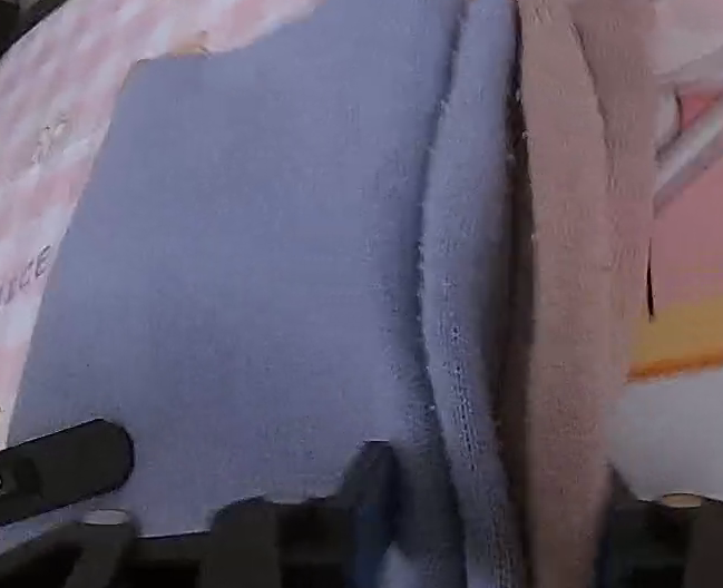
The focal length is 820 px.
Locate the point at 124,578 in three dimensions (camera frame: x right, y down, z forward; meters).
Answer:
(-0.025, 0.029, 0.081)

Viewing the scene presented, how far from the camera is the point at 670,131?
0.640 feet

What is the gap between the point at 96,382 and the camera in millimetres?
216

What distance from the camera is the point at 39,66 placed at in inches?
22.49

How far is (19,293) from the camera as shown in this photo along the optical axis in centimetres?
41.1

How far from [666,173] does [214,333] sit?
0.113 meters

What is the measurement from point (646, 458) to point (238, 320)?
89 mm

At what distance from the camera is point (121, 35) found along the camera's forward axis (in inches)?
18.67

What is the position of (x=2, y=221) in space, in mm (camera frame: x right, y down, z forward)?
(-221, -43, 476)

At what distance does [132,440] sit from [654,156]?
0.465 feet

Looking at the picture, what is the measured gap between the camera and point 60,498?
0.197 metres

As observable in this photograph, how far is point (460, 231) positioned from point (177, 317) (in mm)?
70

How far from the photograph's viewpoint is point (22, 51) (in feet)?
2.047

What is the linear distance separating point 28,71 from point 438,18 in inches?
20.03

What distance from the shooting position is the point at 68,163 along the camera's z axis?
0.440 metres

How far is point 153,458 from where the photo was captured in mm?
173

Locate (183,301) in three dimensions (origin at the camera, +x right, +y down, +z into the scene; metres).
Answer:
(-0.039, 0.002, 0.177)
